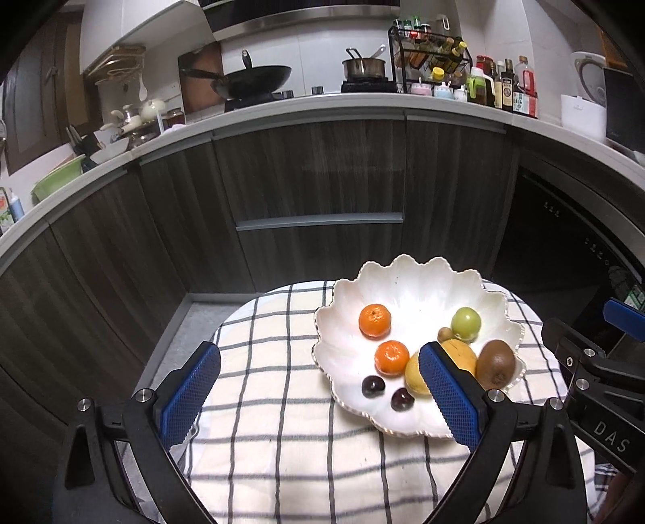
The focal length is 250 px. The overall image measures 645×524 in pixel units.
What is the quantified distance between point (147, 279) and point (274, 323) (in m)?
0.753

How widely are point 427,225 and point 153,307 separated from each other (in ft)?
3.614

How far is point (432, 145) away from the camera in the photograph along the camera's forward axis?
0.613 m

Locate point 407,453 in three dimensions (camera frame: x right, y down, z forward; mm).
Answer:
(101, 207, 217)

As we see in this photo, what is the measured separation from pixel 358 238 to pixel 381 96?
475 millimetres

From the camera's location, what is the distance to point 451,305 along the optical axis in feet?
1.176

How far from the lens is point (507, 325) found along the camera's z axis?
10.53 inches

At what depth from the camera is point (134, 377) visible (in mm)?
688

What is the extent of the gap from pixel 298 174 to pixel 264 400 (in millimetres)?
637

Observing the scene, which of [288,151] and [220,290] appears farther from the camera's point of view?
[220,290]

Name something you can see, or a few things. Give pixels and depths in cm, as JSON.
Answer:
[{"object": "pot", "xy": [363, 66], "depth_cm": 65.2}, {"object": "checked cloth", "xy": [273, 362], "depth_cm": 34.0}, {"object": "wok", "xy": [250, 78], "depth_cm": 65.4}, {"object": "kiwi", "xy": [496, 362], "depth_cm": 21.0}, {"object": "counter", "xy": [306, 105], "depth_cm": 56.5}, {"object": "white scalloped bowl", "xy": [407, 282], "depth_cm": 39.1}]

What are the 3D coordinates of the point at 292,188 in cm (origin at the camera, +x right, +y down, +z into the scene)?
(-8.8, -26.9, 75.1)

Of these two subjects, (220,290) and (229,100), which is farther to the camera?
(220,290)

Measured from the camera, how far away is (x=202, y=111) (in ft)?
3.296

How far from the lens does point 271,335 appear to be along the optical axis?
38.0cm

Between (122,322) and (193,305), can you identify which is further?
(193,305)

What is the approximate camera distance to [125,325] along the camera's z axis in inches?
26.88

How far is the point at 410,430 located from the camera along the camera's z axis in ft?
0.693
